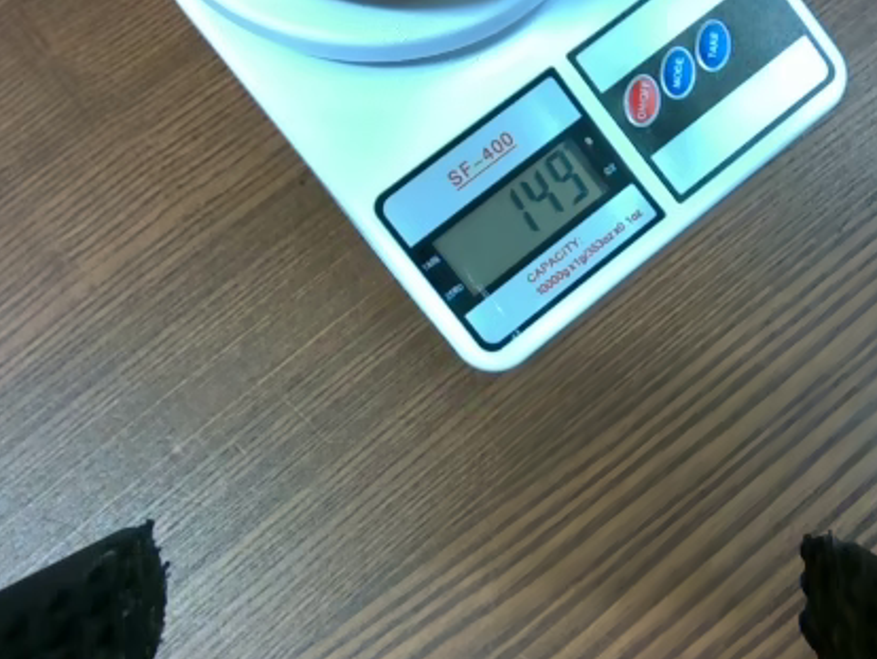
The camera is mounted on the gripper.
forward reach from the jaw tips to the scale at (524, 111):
13.7 centimetres
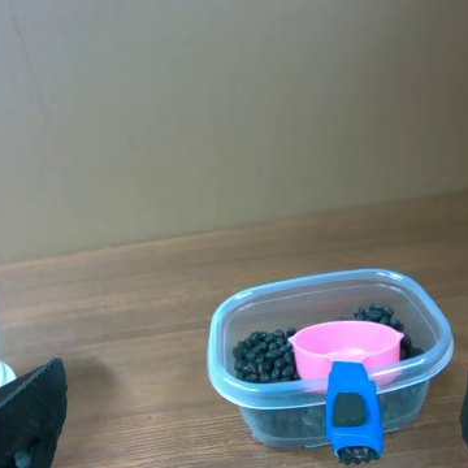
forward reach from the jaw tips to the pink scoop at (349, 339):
18.2 centimetres
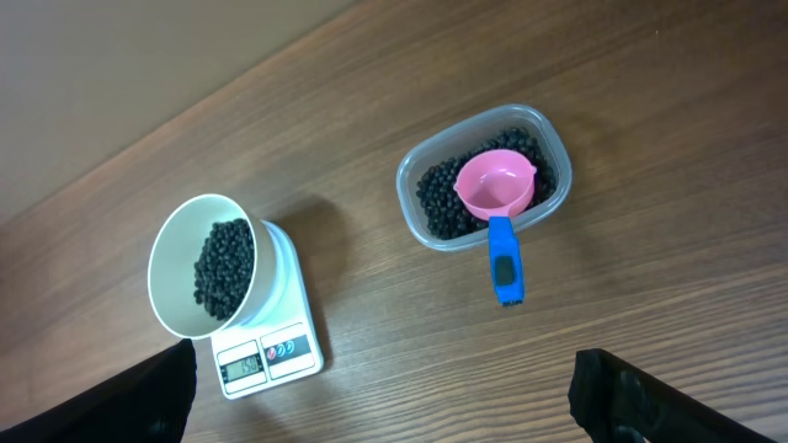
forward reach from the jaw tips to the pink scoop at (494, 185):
32.1 centimetres
